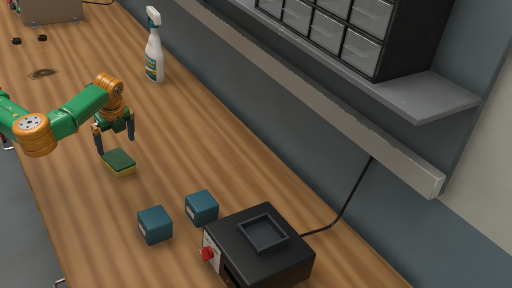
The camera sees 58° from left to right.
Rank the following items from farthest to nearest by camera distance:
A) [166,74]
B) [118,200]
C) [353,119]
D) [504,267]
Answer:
[166,74] > [118,200] > [353,119] > [504,267]

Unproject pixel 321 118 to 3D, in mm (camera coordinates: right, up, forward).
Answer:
(182, 71, 1285)

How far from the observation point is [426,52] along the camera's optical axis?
34.75 inches

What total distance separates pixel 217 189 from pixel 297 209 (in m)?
0.233

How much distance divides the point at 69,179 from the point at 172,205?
30.2cm

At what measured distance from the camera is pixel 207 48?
5.725 feet

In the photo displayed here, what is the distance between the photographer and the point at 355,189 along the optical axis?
1188mm

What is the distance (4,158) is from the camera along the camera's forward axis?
2.610 metres

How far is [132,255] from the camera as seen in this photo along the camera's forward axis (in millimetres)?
1098

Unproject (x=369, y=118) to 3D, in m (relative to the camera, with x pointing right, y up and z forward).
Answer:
(0.270, 0.061, 1.103)

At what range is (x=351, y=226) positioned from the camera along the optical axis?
1.292 meters

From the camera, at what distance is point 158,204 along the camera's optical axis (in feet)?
4.084

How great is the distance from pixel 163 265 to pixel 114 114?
37.8 cm

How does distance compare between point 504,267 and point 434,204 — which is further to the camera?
point 434,204

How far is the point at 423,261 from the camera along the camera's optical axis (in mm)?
1099

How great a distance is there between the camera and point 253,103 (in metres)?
1.566

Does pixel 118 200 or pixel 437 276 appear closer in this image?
pixel 437 276

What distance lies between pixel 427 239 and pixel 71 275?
2.669 ft

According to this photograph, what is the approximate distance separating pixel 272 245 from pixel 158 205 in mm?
318

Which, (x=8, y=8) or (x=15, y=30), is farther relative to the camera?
(x=8, y=8)

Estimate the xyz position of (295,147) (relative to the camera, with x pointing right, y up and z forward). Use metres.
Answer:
(0.122, -0.011, 1.424)

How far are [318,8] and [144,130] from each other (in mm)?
802

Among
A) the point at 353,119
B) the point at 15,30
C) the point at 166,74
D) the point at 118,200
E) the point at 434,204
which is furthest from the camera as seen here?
the point at 15,30
